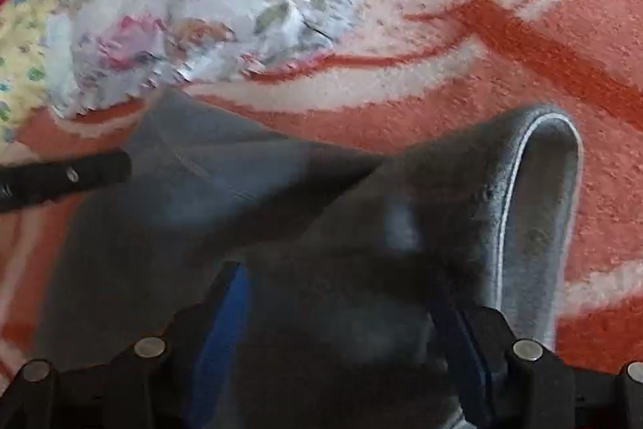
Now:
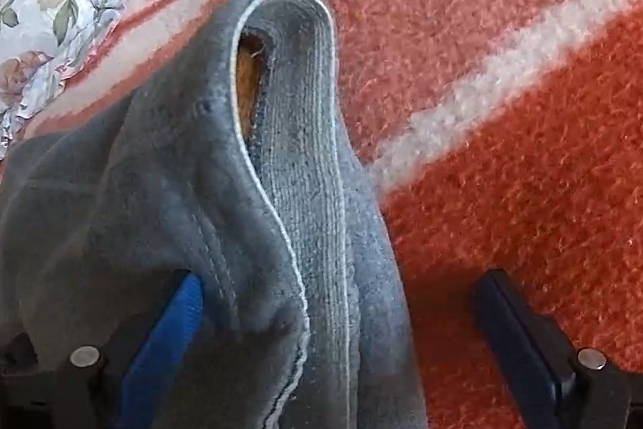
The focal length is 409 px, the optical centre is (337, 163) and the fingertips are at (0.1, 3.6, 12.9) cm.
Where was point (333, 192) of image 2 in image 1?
[550, 293]
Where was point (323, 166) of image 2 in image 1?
[550, 270]
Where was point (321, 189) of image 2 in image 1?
[541, 288]
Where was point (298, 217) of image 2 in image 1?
[514, 304]
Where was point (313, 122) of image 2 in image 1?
[551, 232]
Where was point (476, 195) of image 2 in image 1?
[615, 339]
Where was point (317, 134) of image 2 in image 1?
[553, 244]
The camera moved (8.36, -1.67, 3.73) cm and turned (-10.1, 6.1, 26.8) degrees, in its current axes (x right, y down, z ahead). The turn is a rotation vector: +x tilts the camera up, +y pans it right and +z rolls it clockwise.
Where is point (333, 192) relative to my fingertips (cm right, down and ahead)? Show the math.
Same point in image 1: (550, 293)
Lens distortion: too large to triangulate
Depth ≈ 11.3 cm
Right of the camera = (x - centre x) · depth / focal length = (333 - 337) · 11.3 / 409 = -0.1 cm
Down from the camera = (y - centre y) · depth / focal length = (192 - 163) · 11.3 / 409 = 0.8 cm
From the fingertips = (right, down, depth) - fingertips = (-0.1, 0.8, 11.3) - (0.1, 3.6, 12.9) = (-0.2, -2.8, -1.6) cm
Between the fingers? no
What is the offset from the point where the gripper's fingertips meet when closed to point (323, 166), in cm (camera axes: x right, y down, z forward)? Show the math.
Same point in image 1: (550, 270)
Lens distortion: too large to triangulate
Depth ≈ 11.4 cm
Right of the camera = (x - centre x) · depth / focal length = (323 - 337) · 11.4 / 409 = -0.4 cm
Down from the camera = (y - centre y) · depth / focal length = (166 - 163) · 11.4 / 409 = 0.1 cm
From the fingertips = (right, down, depth) - fingertips = (-0.4, 0.1, 11.4) - (0.1, 3.6, 12.9) = (-0.5, -3.5, -1.5) cm
Between the fingers? no
